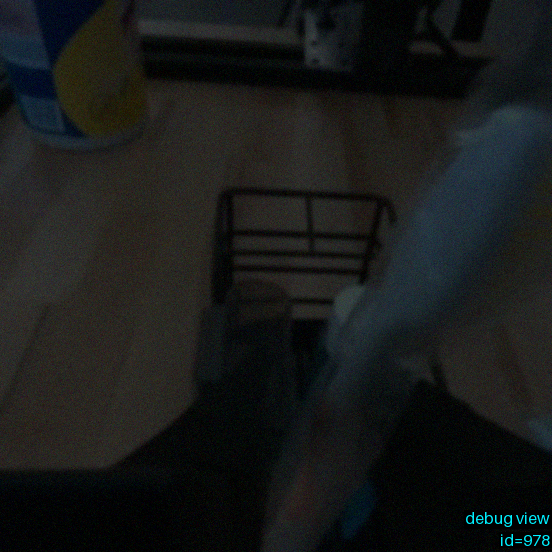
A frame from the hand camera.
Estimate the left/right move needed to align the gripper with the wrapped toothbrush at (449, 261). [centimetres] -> right: 1.5 centimetres
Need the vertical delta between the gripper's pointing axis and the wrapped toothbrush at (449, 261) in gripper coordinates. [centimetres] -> up: 3.4 centimetres
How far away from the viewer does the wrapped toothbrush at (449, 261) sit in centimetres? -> 7.0 centimetres
